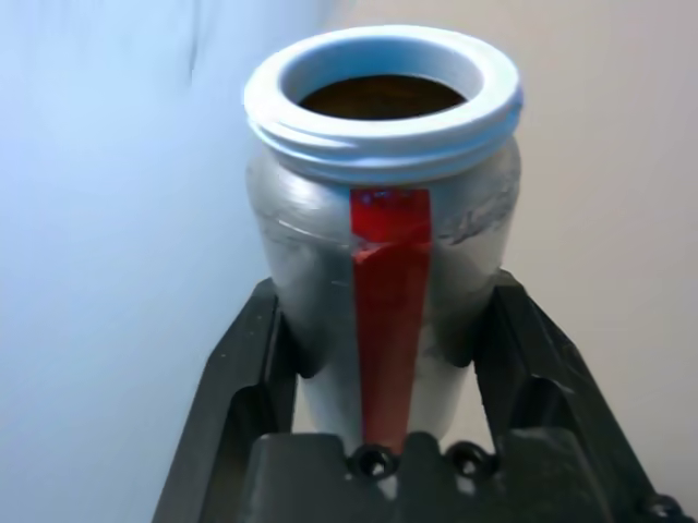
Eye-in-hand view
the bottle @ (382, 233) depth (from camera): 6.7cm
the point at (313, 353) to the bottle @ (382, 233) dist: 3.8cm
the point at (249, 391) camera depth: 7.6cm
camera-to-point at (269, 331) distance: 8.8cm
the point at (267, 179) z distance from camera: 7.4cm
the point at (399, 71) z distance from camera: 8.7cm
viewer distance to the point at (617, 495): 5.8cm
